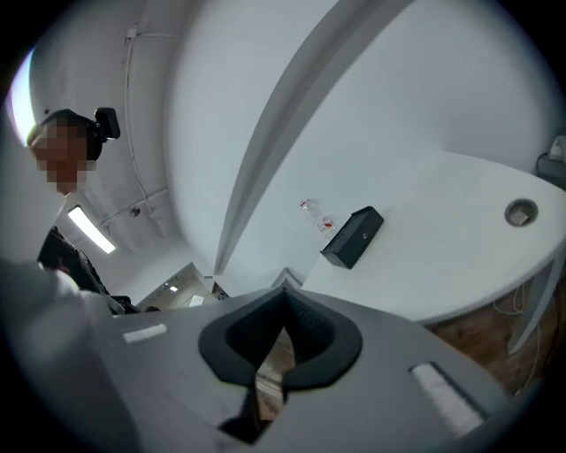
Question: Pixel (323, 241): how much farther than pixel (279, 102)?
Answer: 35.0cm

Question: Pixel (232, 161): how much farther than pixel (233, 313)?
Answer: 70.2cm

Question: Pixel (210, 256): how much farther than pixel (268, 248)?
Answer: 84.7cm

